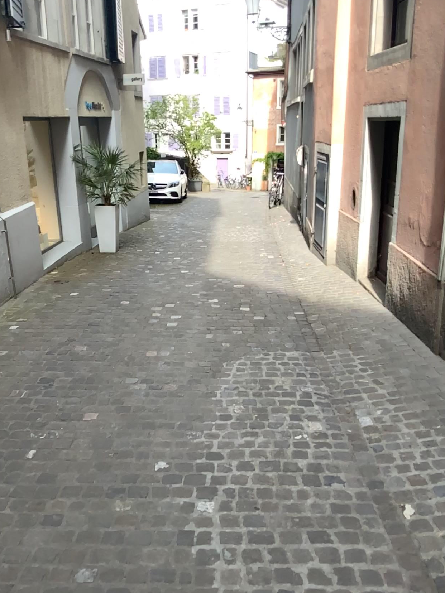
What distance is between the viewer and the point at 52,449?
115 inches

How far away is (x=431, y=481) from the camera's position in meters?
2.63

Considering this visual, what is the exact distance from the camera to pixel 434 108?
385cm

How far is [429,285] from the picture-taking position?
398cm

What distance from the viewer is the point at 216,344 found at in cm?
447

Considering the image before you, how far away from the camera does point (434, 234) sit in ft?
12.8

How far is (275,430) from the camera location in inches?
124

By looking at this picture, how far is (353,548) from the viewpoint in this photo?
7.31 ft

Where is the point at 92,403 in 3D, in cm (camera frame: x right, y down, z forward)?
(-78, 65, 344)

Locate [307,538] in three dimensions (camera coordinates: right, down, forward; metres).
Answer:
(0.34, 0.96, 2.29)

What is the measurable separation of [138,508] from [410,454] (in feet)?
4.44

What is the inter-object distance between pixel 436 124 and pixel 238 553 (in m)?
3.04

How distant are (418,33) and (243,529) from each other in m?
3.40

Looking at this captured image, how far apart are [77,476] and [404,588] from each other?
4.89 ft

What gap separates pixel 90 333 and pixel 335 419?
2265mm

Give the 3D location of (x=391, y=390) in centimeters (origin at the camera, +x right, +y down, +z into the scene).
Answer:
(104, 58, 355)

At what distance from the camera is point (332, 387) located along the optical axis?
3.67 m

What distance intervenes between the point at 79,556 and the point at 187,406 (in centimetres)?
134
